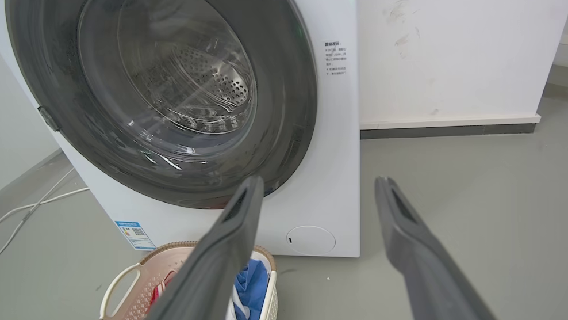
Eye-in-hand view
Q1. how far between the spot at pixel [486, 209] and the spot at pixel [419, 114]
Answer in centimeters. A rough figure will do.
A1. 43

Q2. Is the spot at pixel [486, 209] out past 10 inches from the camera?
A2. yes

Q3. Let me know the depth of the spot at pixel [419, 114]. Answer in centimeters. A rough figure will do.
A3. 103

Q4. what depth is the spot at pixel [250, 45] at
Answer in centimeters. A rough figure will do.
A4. 41

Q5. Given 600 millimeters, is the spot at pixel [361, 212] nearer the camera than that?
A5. no

